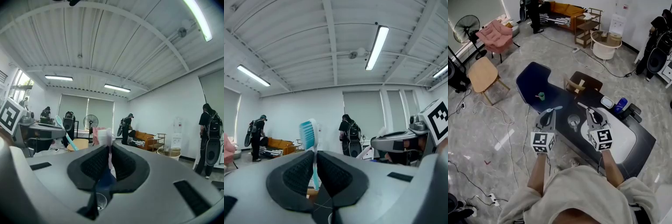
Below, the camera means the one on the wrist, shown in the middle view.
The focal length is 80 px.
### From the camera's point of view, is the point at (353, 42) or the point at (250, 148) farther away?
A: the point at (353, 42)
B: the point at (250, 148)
B

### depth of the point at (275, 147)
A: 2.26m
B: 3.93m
A

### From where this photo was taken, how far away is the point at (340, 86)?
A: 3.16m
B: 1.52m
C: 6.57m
A

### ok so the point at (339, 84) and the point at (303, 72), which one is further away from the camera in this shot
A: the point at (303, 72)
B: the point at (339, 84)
B

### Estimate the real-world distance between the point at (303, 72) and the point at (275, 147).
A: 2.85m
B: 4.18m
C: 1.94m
A

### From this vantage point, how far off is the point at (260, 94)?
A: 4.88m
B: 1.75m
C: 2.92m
C

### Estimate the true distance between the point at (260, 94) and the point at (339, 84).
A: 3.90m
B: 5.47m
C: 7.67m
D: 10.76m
A

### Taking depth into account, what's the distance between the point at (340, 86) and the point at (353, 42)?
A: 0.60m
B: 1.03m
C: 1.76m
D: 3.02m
C

